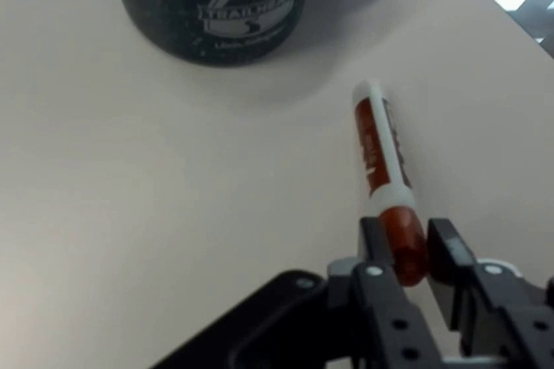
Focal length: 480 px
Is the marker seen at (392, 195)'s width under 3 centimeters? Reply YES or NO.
YES
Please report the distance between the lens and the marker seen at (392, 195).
19.0 centimeters.
